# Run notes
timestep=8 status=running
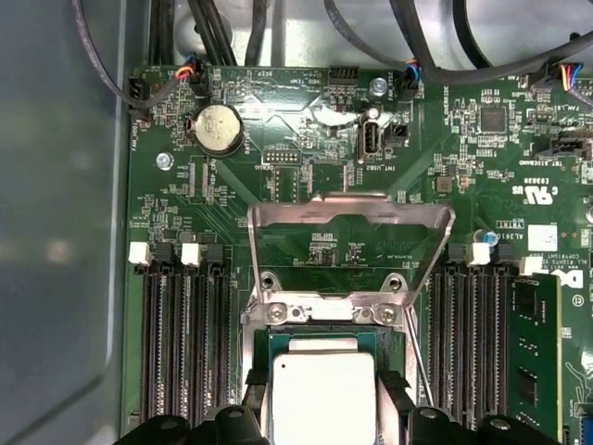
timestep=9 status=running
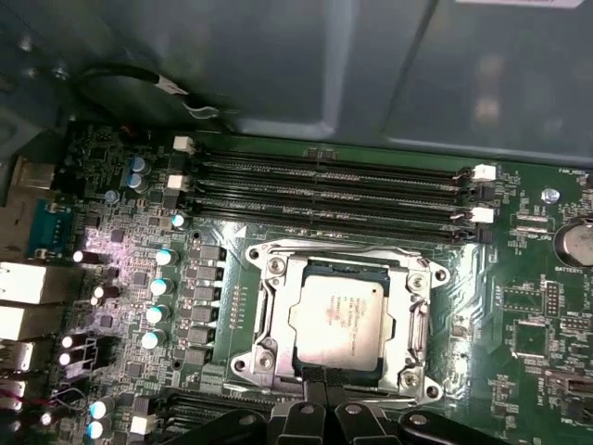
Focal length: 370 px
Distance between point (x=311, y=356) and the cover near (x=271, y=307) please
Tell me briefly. Taking depth into account, point (x=311, y=356) and the cover near (x=271, y=307) are 1.2 in apart.
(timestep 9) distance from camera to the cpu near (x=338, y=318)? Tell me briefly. The cpu near (x=338, y=318) has a depth from the camera of 6.9 in.
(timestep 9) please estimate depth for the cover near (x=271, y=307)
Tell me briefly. From the lens, the cover near (x=271, y=307) is about 7.1 in away.
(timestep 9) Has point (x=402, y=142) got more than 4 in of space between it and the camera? yep
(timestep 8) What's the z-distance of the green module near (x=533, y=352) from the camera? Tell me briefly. From the lens, the green module near (x=533, y=352) is about 5.5 in away.
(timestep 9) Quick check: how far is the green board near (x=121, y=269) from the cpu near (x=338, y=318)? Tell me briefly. The distance of the green board near (x=121, y=269) from the cpu near (x=338, y=318) is about 4.6 in.
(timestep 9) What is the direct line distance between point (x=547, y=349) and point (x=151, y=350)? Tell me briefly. The real-world distance between point (x=547, y=349) and point (x=151, y=350) is approximately 7.7 in.
